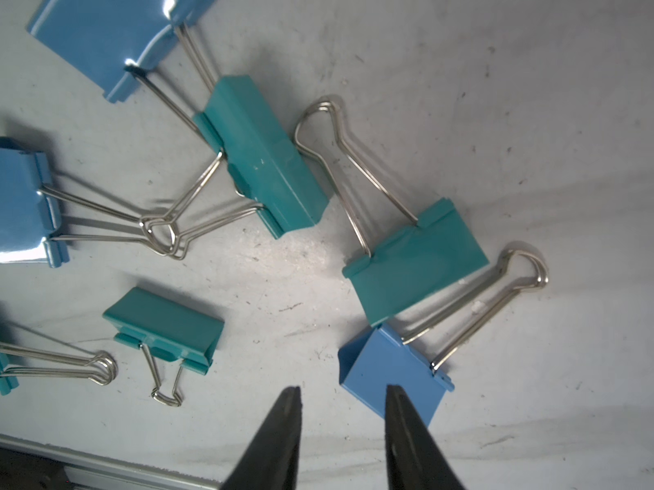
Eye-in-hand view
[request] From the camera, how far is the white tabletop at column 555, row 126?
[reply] 8.9cm
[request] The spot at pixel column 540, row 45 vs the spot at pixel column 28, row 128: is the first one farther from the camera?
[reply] no
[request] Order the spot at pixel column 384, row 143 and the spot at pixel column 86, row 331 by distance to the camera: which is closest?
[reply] the spot at pixel column 384, row 143
